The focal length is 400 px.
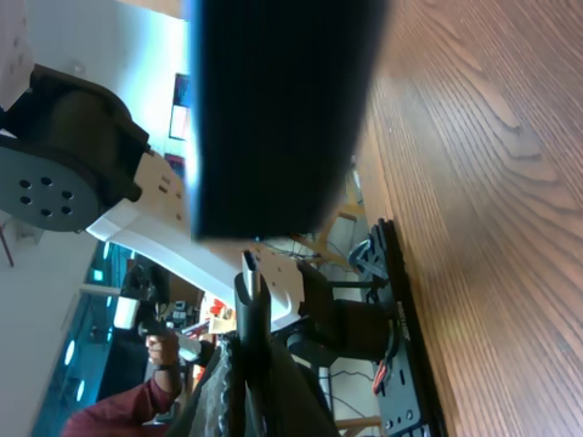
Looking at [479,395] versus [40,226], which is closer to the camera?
[40,226]

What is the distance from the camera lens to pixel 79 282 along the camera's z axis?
368.5cm

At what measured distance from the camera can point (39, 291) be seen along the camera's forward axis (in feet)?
11.349

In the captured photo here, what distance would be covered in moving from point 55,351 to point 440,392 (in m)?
3.856

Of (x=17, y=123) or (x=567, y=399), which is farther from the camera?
(x=567, y=399)

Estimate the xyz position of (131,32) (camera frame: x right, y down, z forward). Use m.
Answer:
(-1.395, -1.631, 3.329)

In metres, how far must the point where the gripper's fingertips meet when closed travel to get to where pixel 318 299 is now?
0.297

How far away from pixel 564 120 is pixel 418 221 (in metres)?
0.188

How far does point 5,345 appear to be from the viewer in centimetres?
315.0

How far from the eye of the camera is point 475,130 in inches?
16.25

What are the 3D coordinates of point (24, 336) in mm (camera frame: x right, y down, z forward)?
(-2319, 1032, 3258)

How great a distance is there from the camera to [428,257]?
44.4 centimetres

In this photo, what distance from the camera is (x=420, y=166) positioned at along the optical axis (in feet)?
1.621

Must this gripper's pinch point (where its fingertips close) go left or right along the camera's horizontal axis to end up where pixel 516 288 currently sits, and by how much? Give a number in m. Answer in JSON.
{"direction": "right", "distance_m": 0.187}

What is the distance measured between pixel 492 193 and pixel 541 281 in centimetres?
9.6

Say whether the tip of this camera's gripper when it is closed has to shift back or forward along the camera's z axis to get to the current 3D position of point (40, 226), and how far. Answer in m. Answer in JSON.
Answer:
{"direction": "forward", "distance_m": 0.143}

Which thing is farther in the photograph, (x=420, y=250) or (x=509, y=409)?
(x=420, y=250)

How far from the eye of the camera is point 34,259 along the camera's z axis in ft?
11.619

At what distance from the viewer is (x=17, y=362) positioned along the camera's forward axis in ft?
10.367

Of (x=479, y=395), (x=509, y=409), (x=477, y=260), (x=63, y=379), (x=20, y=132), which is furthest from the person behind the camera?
(x=63, y=379)

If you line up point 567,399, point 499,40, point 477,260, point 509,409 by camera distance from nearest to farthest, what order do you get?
point 567,399, point 509,409, point 477,260, point 499,40

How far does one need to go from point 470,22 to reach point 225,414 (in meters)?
0.515

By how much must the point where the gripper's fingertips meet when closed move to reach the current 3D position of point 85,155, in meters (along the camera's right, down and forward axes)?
(-0.116, -0.072, 0.132)

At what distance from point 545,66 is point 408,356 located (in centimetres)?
29.2

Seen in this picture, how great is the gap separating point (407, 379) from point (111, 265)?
4025 mm

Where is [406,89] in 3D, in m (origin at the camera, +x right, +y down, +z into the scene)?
(0.163, -0.185, 0.572)

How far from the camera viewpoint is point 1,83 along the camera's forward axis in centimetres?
20.2
